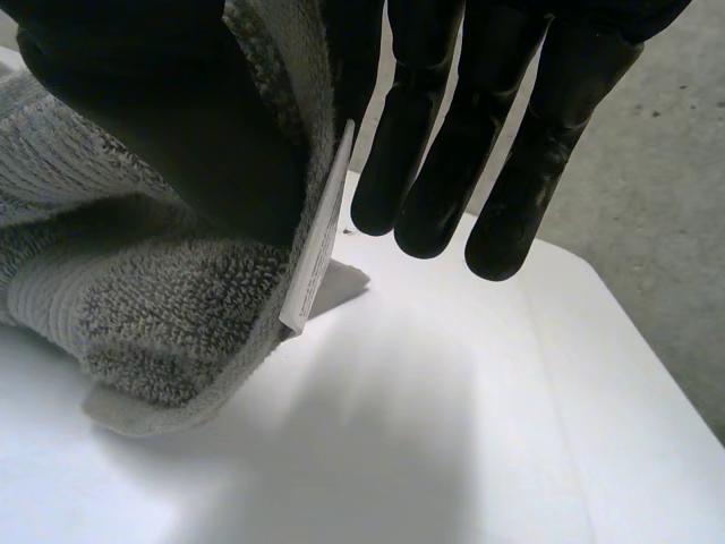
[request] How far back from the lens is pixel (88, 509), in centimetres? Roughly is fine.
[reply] ~15 centimetres.
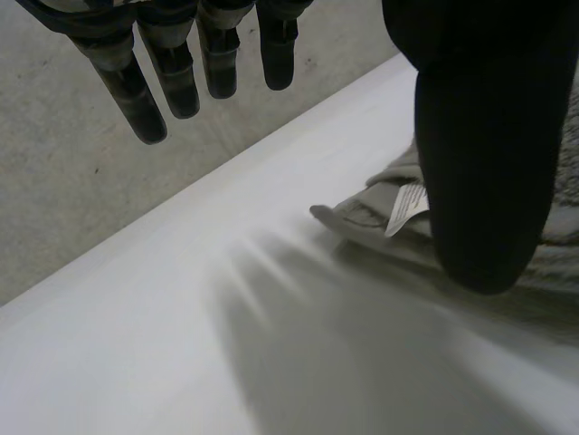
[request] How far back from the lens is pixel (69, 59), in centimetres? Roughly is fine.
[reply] ~52 centimetres.
